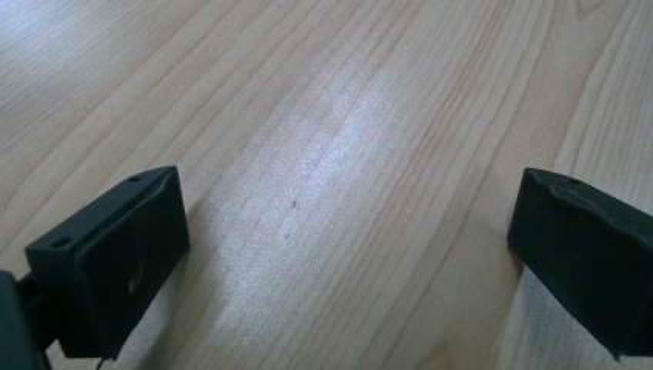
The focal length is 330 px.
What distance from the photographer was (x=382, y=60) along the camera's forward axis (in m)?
0.121

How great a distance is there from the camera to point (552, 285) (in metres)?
0.074

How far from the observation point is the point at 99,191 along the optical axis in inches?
3.95

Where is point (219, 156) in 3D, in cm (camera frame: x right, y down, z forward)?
(-3.3, -0.9, 10.5)

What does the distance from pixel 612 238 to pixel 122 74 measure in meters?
0.145

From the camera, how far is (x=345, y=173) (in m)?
0.104

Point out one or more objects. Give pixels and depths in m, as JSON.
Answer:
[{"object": "table", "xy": [322, 154], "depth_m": 0.106}]

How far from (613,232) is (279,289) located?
74 millimetres

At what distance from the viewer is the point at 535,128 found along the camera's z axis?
0.111m

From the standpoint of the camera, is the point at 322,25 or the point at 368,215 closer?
the point at 368,215

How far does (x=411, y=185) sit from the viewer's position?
10.2 centimetres

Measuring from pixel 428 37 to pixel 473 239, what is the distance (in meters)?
0.078

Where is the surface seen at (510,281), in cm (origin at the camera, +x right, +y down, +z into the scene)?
(5.1, 2.7, 9.2)

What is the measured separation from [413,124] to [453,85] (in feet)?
0.074

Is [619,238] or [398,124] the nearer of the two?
[619,238]

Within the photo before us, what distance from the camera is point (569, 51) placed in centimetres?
12.4

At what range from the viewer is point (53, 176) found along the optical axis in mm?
102
